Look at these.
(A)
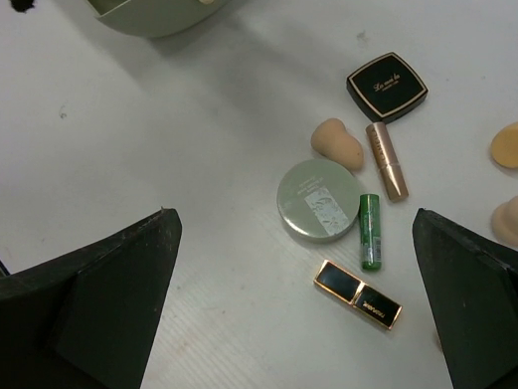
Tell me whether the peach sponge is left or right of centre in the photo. right
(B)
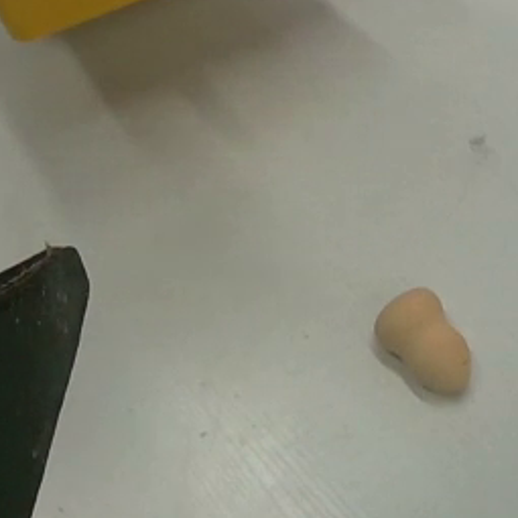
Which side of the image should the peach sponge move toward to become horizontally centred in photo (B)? left
